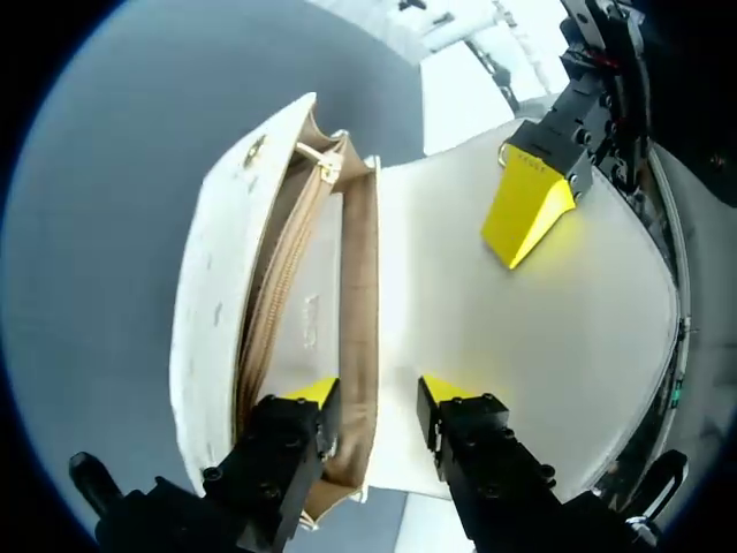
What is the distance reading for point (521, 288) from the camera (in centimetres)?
8.6

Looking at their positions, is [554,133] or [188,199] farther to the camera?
[188,199]

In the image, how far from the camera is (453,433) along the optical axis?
68mm

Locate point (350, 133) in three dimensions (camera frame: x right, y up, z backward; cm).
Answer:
(-4.1, 20.8, -28.4)

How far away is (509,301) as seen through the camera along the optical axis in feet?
0.295

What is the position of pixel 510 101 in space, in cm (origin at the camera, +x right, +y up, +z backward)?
(84.2, 119.0, -107.2)

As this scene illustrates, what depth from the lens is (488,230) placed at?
9.2 cm

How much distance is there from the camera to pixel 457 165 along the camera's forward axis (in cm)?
11.1

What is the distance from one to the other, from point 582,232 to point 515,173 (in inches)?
1.34

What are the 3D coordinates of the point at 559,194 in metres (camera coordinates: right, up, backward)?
(0.059, 0.030, -0.060)

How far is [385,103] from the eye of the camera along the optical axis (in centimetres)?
33.7

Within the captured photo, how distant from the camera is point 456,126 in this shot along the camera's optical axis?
34.9cm

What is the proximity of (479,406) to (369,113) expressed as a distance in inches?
15.42

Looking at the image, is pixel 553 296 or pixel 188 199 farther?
pixel 188 199

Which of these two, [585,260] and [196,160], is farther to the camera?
[196,160]

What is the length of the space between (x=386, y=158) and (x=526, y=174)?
1.017 feet

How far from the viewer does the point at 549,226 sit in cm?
7.4

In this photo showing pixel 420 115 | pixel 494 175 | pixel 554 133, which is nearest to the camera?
pixel 554 133

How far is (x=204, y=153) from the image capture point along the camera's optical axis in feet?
0.520

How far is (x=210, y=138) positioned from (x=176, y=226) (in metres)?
0.093

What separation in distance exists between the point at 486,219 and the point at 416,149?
37.0cm

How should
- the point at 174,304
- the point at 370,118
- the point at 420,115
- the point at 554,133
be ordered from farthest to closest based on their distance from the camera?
the point at 420,115, the point at 370,118, the point at 174,304, the point at 554,133

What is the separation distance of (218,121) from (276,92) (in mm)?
87
